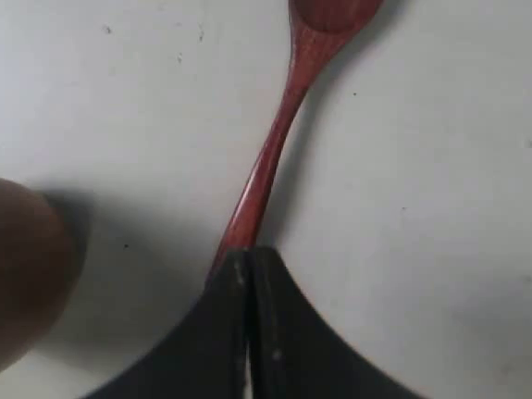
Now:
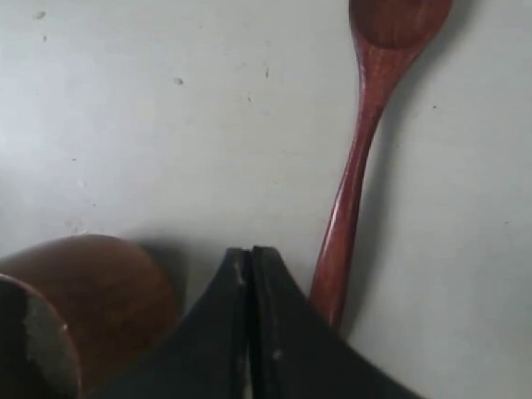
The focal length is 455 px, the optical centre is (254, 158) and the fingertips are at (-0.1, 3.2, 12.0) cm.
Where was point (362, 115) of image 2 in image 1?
[288, 91]
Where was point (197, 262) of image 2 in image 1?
[103, 218]
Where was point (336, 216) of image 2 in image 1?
[250, 186]
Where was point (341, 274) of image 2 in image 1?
[248, 241]
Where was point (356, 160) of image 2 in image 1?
[277, 134]
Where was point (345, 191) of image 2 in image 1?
[262, 162]
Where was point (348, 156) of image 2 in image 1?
[269, 130]
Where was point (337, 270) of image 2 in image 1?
[244, 237]
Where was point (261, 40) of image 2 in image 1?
[199, 1]
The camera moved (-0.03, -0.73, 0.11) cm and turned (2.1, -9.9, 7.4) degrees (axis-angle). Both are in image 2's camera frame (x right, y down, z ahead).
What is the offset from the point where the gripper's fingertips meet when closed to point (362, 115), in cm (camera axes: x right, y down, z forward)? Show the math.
Same point in image 1: (288, 91)
Lens distortion: small
Without the rotation = (288, 91) rotated by (-2.1, 9.9, -7.4) degrees = (360, 97)
Parallax in y = 97 - 115 = -18 px
Pixels from centre = 97 - 158 = -61 px
Depth = (focal length * move down - pixels from centre * move ahead) / parallax = (455 * (-0.73) - (-61) * 0.11) / (-18) = (-332.15 - (-6.71)) / (-18) = -325.44 / (-18) = 18.1 cm
Right of the camera = (x - centre x) * depth / focal length = (362 - 254) * 18.1 / 455 = 4.3 cm
Down from the camera = (y - centre y) * depth / focal length = (115 - 158) * 18.1 / 455 = -1.7 cm
Offset = (right, down, depth) - fingertips = (4.3, -1.7, 18.1) - (-0.1, 3.2, 12.0) = (4.4, -4.9, 6.1) cm
Would closing now pinch that exact spot? no
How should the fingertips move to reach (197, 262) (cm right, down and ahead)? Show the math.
Same point in image 1: (103, 218)
Lens distortion: small
Without the rotation = (103, 218) rotated by (-2.1, 9.9, -7.4) degrees = (195, 246)
Parallax in y = 246 - 262 = -16 px
Pixels from centre = 246 - 158 = 88 px
Depth = (focal length * move down - pixels from centre * move ahead) / parallax = (455 * (-0.73) - 88 * 0.11) / (-16) = (-332.15 - 9.68) / (-16) = -341.83 / (-16) = 21.4 cm
Right of the camera = (x - centre x) * depth / focal length = (197 - 254) * 21.4 / 455 = -2.7 cm
Down from the camera = (y - centre y) * depth / focal length = (262 - 158) * 21.4 / 455 = 4.9 cm
Offset = (right, down, depth) - fingertips = (-2.7, 4.9, 21.4) - (-0.1, 3.2, 12.0) = (-2.6, 1.7, 9.4) cm
Would closing now pinch that exact spot? no
